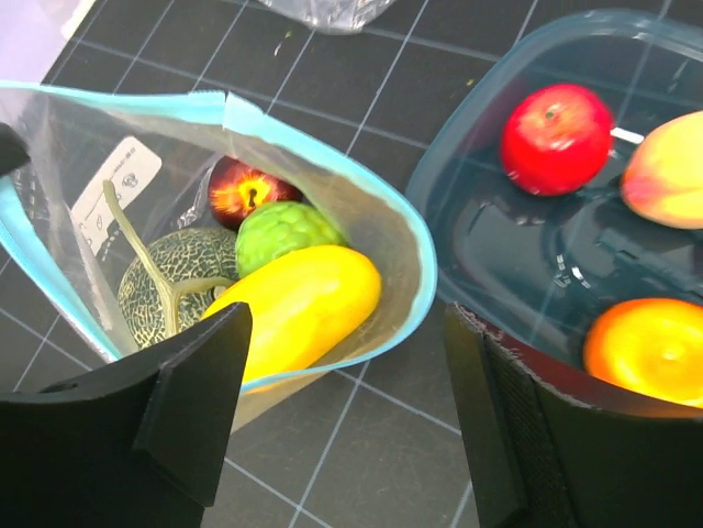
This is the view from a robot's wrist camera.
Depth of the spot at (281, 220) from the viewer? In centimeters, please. 26.9
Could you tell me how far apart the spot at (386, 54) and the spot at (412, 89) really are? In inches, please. 2.1
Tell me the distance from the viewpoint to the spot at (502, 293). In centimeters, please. 34.8
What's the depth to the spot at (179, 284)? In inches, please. 10.6
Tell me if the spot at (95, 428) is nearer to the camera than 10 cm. Yes.
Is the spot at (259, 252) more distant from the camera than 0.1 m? Yes.
